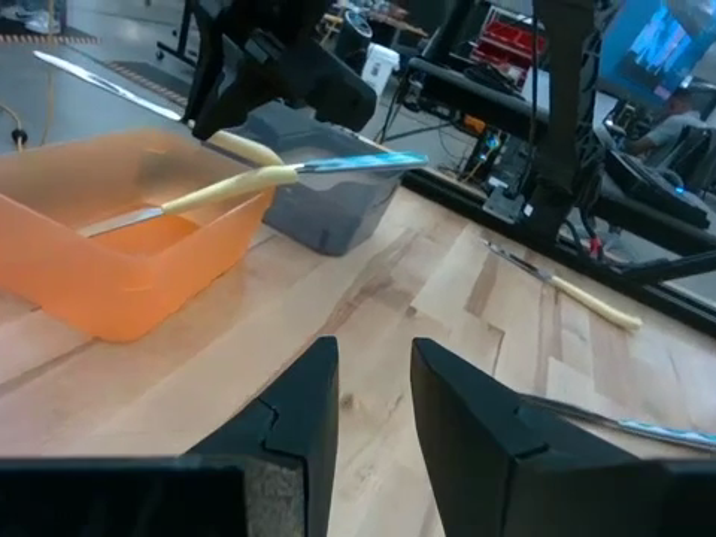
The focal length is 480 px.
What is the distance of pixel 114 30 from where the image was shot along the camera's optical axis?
481.8 cm

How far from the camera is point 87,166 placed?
349 mm

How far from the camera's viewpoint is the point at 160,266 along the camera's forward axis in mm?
255

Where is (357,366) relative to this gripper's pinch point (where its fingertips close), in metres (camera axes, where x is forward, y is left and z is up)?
(0.233, 0.005, -0.049)

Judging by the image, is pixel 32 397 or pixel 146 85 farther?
pixel 146 85

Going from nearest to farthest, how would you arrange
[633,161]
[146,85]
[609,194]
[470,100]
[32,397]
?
[32,397] → [609,194] → [470,100] → [633,161] → [146,85]

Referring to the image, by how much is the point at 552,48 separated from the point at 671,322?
15.71 inches

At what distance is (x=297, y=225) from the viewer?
18.22 inches

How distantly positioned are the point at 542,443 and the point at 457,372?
2.6cm

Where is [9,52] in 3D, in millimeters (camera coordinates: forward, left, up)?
(3476, 2621, 1623)

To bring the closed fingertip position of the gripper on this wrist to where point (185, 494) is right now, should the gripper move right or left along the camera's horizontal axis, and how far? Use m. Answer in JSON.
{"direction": "left", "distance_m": 0.017}

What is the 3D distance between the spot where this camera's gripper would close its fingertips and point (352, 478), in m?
0.177

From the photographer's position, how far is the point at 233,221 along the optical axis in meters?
0.337

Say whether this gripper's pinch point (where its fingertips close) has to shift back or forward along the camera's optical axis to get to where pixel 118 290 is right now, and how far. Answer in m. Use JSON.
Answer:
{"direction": "forward", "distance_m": 0.141}

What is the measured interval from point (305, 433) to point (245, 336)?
10.69 inches

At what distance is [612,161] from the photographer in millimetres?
1197

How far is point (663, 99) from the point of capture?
4.527ft

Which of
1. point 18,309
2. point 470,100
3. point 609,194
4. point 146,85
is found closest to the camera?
point 18,309

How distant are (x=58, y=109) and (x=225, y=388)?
3385mm

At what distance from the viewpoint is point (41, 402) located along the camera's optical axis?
0.228 meters

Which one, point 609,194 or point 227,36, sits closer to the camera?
point 227,36

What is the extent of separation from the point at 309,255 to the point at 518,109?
79.1 cm

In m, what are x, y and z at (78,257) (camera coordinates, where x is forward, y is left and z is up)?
(0.244, 0.146, 0.006)

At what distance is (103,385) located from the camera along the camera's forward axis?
0.250 meters

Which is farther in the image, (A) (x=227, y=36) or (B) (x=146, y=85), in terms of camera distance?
(B) (x=146, y=85)

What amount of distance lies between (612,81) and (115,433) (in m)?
1.155

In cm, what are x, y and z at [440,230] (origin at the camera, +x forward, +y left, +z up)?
(64.5, -10.8, 5.0)
